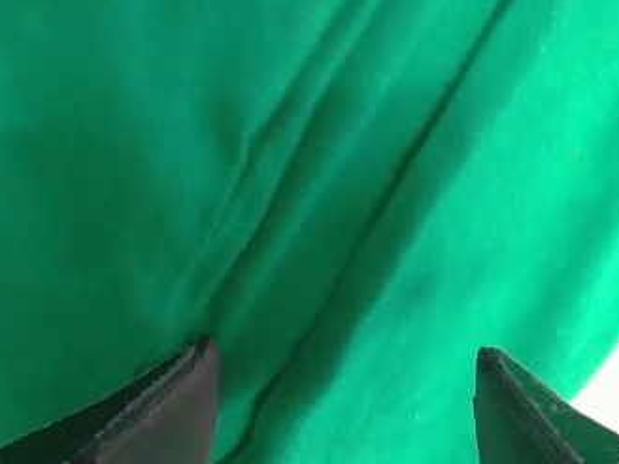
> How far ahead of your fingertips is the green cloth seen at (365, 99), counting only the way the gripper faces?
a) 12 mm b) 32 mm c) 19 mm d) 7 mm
b)
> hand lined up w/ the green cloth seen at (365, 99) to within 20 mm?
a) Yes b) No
b)
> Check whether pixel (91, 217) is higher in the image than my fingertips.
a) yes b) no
a)
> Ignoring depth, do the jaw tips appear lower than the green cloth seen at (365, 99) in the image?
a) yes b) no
a)
